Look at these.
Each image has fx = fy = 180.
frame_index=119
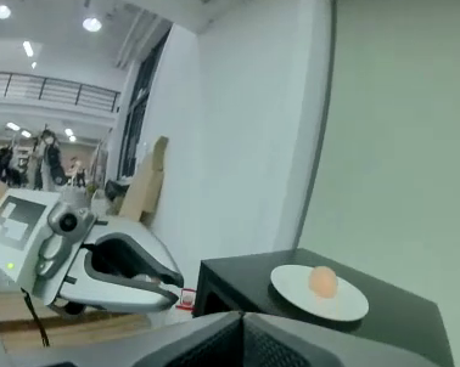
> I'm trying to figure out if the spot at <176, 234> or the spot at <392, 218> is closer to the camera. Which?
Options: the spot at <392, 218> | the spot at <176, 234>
the spot at <392, 218>
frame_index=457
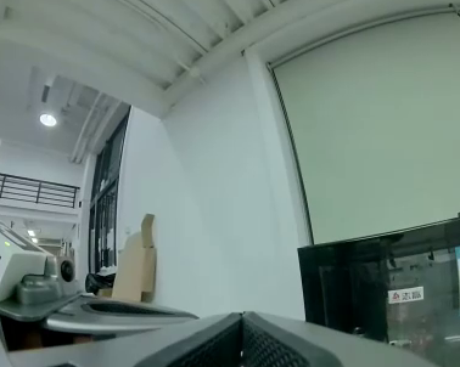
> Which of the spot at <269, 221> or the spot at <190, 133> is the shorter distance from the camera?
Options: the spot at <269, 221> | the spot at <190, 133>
the spot at <269, 221>
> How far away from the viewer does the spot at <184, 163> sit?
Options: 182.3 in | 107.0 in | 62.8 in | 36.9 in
62.8 in
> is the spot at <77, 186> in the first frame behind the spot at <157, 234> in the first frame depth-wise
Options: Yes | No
Yes
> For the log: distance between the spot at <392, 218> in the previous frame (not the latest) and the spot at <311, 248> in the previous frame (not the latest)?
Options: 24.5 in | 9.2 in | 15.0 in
15.0 in
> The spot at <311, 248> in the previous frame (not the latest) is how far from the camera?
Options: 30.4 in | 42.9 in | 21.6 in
30.4 in
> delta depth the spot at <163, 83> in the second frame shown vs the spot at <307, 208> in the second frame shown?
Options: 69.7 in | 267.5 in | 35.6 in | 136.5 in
35.6 in
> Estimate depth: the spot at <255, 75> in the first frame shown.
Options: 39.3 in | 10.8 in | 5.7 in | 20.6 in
39.3 in
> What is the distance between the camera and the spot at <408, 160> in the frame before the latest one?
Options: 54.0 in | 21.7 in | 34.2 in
21.7 in
